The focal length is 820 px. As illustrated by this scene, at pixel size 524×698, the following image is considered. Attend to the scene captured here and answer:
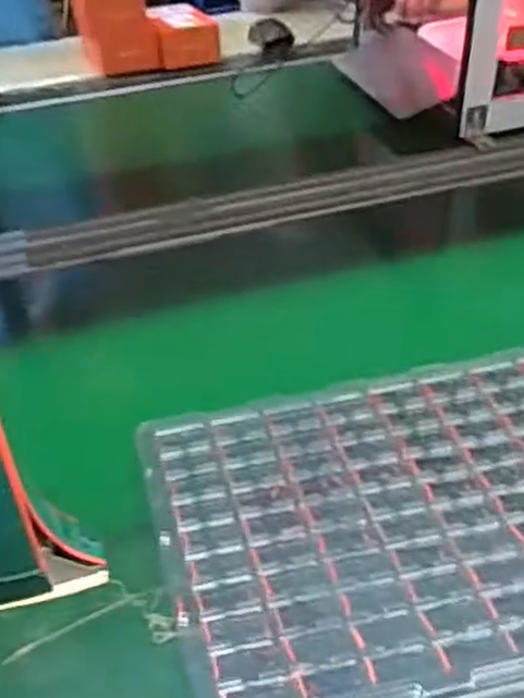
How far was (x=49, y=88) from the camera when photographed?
1363mm

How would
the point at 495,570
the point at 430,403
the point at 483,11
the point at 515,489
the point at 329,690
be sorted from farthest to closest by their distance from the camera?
the point at 483,11 → the point at 430,403 → the point at 515,489 → the point at 495,570 → the point at 329,690

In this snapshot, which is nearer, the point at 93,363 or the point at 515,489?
the point at 515,489

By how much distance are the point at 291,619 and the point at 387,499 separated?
132 millimetres

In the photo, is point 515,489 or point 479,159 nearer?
point 515,489

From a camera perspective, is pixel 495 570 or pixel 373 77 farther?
pixel 373 77

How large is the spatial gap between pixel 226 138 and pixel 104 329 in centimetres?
44.5

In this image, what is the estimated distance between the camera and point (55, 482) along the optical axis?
164.8 centimetres

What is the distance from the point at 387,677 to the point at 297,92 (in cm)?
112.2

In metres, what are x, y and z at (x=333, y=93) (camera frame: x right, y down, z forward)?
(0.119, -0.416, 1.433)

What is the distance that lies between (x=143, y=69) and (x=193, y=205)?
20.15 inches

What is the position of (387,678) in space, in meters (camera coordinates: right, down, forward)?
(0.079, 0.207, 0.495)

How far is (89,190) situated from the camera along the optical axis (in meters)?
1.451

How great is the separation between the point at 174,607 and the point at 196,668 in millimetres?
53

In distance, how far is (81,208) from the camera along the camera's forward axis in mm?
1458

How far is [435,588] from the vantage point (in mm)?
551

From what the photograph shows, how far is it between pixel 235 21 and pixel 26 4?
399mm

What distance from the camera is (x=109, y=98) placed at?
139.4 cm

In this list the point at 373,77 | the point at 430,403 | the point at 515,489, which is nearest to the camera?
the point at 515,489

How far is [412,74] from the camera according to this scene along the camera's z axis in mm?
1571

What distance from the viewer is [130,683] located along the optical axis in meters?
0.497

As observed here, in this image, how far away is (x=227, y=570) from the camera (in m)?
0.569

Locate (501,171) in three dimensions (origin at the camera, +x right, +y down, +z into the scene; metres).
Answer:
(0.303, -0.219, 1.086)
